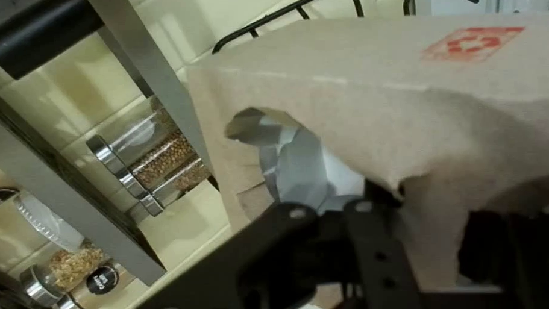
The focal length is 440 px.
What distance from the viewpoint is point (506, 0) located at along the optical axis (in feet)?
2.033

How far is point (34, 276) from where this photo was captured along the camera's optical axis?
463mm

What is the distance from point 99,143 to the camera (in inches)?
17.64

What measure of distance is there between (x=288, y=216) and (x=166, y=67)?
310mm

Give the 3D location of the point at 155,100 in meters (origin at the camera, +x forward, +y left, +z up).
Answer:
(0.476, 0.126, 0.058)

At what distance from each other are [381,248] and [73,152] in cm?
44.6

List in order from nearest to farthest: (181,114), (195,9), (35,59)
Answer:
1. (35,59)
2. (181,114)
3. (195,9)

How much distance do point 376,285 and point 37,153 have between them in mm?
369

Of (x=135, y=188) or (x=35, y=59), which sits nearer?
(x=35, y=59)

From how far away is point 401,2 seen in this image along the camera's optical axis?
0.660m

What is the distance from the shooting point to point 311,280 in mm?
126

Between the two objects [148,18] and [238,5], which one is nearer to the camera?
[148,18]

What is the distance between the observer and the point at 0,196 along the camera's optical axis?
16.08 inches

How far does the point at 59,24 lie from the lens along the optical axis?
34.6 cm

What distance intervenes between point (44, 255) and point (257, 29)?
0.360 meters

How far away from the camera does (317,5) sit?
569 millimetres

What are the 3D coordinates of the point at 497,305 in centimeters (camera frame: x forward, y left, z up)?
(9.0, -4.6, -3.1)

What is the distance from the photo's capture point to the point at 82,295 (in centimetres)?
49.5

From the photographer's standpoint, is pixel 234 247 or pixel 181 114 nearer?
pixel 234 247

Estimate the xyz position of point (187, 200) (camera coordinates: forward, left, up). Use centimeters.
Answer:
(61.6, 11.8, -6.3)

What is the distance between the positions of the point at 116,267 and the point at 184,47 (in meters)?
0.256

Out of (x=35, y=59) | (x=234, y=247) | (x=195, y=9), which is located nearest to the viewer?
(x=234, y=247)

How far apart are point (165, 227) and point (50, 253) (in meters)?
0.140
